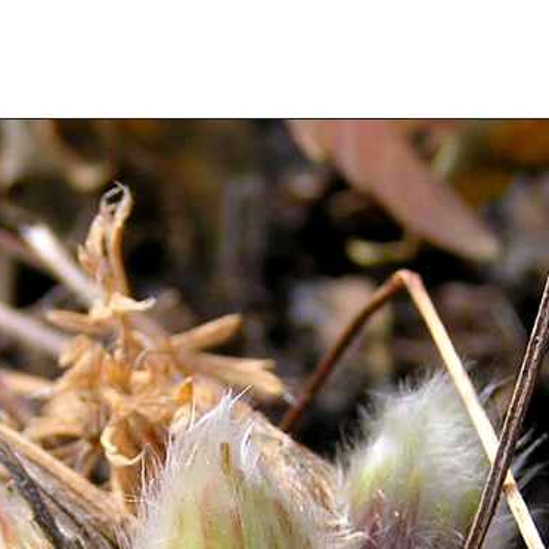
Comparing how far the thin twig at <501, 456> and the curled dry leaf at <397, 180> are from the camera, the farther is the curled dry leaf.
The estimated distance from the curled dry leaf at <397, 180> to the thin twig at <501, 456> is 3.0 in.
